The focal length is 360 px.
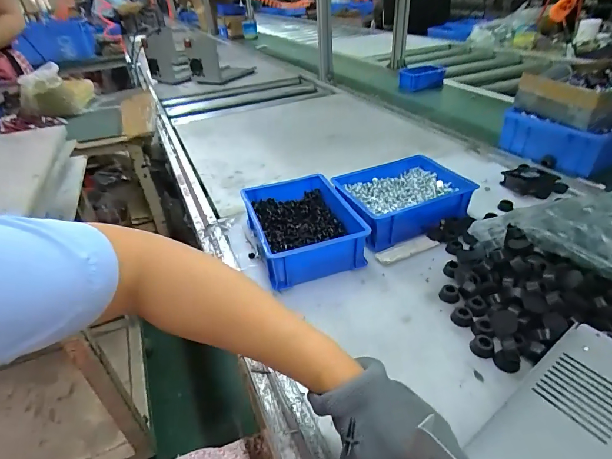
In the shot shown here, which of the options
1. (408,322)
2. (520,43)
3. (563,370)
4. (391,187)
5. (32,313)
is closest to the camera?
(32,313)

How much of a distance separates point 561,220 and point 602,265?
0.295 ft

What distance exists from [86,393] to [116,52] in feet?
5.561

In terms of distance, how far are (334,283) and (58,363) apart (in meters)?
1.088

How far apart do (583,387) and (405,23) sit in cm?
170.3

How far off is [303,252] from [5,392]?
1.138m

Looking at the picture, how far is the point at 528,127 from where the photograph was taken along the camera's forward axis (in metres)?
0.735

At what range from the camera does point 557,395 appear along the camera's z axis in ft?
1.040

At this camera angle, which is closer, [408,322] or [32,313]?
[32,313]

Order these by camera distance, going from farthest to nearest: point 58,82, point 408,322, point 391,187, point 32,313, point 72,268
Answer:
point 58,82 → point 391,187 → point 408,322 → point 72,268 → point 32,313

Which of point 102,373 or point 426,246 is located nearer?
point 426,246

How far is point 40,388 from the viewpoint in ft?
3.485

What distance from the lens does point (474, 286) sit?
0.451m

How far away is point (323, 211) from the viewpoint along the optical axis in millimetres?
589

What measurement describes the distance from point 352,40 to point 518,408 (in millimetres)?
2761

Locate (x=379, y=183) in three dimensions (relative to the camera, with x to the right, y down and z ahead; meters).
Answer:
(0.128, -0.080, 0.624)

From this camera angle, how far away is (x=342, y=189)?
0.594m

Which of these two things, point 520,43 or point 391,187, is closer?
point 391,187

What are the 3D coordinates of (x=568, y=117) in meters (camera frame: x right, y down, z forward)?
(0.486, -0.207, 0.661)

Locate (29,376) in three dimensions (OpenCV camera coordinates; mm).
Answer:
(-834, 443, 1080)

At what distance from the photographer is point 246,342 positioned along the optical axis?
0.279m

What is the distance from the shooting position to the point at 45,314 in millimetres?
225

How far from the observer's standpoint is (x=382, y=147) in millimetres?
998
